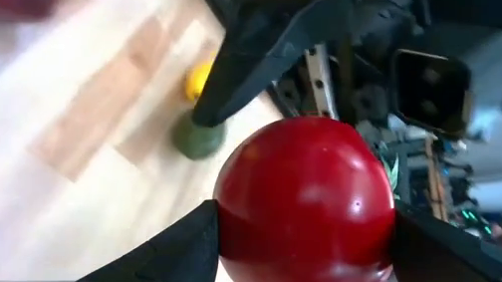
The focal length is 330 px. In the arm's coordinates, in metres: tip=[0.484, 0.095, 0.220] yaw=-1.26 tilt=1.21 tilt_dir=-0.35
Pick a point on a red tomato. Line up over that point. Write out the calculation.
Red tomato: pixel (303, 194)
Going straight down, the gripper lands at: (10, 270)
Error right in the image ~ -0.021 m, ignoring height (the point only appears right of the landing spot because of the viewpoint)
Error up in the image ~ 0.000 m
Image right, in the arm's axes = (cos(yaw), sin(yaw)) = (cos(-1.26), sin(-1.26)) = (0.306, -0.952)
Image up, in the arm's axes = (-sin(yaw), cos(yaw)) = (0.952, 0.306)
Move = error right * image right + error up * image up = -0.021 * (0.306, -0.952) + 0.000 * (0.952, 0.306) = (-0.006, 0.020) m
New position = tip + move = (0.484, 0.095) + (-0.006, 0.020) = (0.478, 0.115) m
Length of the move = sqrt((-0.006)**2 + 0.020**2) = 0.021 m
Lined up before moving (within 0.02 m)? 0.021 >= 0.02, so no
